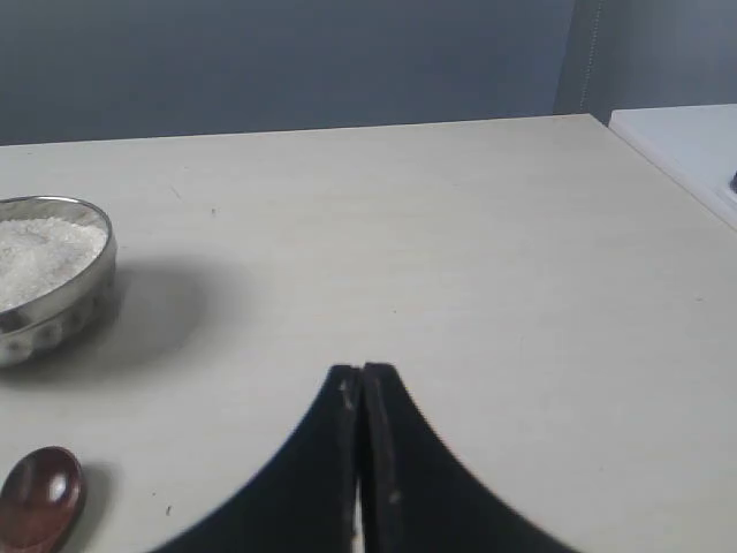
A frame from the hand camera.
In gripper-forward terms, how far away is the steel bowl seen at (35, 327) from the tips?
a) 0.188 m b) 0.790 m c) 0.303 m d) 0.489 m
a
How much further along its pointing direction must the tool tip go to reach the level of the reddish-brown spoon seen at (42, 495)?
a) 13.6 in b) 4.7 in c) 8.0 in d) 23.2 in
b
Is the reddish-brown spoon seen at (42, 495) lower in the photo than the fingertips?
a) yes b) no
a
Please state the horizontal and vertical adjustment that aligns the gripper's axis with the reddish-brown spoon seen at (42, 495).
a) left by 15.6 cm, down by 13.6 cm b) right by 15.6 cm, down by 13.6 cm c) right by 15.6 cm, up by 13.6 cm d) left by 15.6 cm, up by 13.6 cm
a
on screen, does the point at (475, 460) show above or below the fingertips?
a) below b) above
a
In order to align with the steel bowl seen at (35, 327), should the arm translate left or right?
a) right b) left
b
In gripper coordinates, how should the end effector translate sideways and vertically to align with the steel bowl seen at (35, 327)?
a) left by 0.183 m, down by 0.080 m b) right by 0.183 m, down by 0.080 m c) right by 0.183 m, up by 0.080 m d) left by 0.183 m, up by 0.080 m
a
